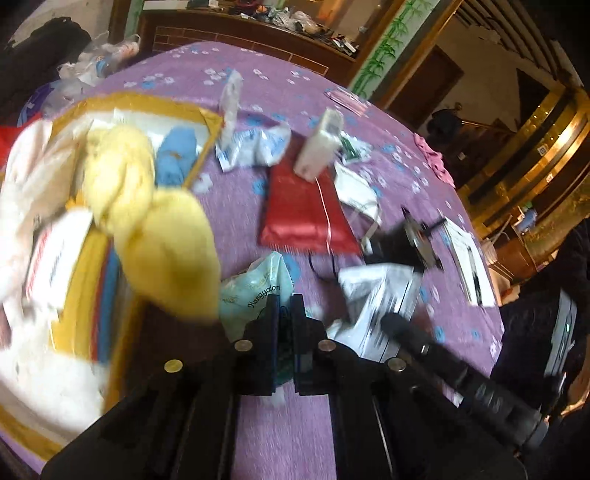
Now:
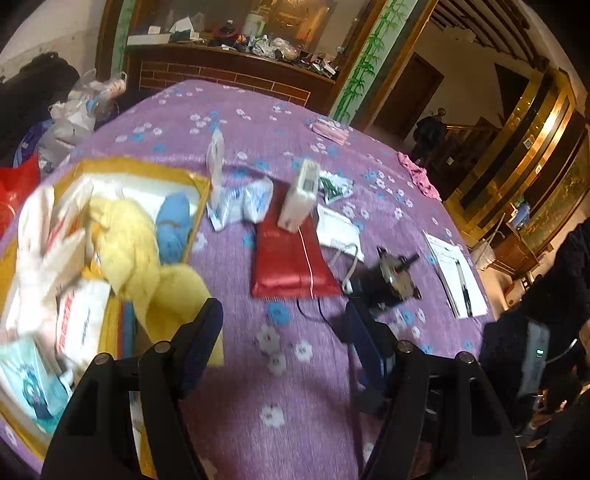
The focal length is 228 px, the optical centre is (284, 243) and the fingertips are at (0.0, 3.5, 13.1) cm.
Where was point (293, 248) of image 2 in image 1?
[309, 197]
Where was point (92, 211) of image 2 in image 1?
[89, 145]
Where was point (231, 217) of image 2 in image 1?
[242, 160]
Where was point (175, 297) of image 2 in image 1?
[168, 230]
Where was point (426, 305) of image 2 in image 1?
[440, 285]
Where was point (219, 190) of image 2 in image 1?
[232, 129]
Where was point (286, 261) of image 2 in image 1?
[301, 209]
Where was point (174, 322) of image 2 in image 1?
[163, 260]
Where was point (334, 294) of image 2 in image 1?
[352, 253]
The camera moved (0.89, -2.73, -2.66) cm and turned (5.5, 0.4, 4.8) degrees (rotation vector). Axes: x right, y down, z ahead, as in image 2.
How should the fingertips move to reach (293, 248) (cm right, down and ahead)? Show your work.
Match in image 1: (309, 197)
Lens distortion: small
With the camera's turn undone = (309, 197) rotated by (-5.5, -0.4, -4.8) degrees = (304, 218)
Shift in y = 218 - 248 = -30 px
Pixels from centre = 218 - 243 = -25 px
Depth = (focal length × move down - pixels from centre × move ahead) / shift = (228 × (-2.73) - (-25) × (-2.66)) / (-30) = (-622.44 - 66.5) / (-30) = -688.94 / (-30) = 23.0 cm
Right of the camera = (x - centre x) × depth / focal length = (293 - 284) × 23.0 / 228 = 0.9 cm
Down from the camera = (y - centre y) × depth / focal length = (248 - 243) × 23.0 / 228 = 0.5 cm
From the fingertips = (right, down, depth) - fingertips = (0.9, 0.5, 23.0) - (0.0, 3.5, 13.1) = (0.9, -3.0, 9.9) cm
Between the fingers? no
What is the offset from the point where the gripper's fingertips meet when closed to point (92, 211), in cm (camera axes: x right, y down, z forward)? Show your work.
Match in image 1: (89, 145)
Lens distortion: too large to triangulate
Depth by eye ≈ 14.6 cm
Right of the camera ≈ -16.8 cm
Down from the camera ≈ -2.7 cm
From the fingertips = (right, down, depth) - fingertips = (-16.8, -2.7, 14.6) - (0.0, 3.5, 13.1) = (-16.8, -6.2, 1.5) cm
Between the fingers? no
